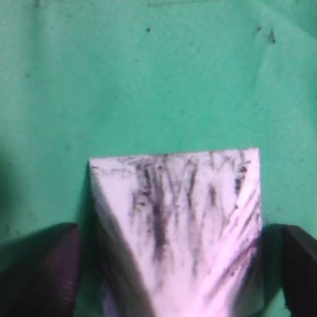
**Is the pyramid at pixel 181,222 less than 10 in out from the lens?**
Yes

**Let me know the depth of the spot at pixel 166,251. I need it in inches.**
4.3 in

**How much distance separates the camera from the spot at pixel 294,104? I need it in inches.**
4.5 in

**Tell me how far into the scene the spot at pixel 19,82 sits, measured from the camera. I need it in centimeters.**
12.1 cm

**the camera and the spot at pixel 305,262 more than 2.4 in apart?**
Yes

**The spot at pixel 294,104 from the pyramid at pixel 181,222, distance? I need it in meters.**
0.055 m

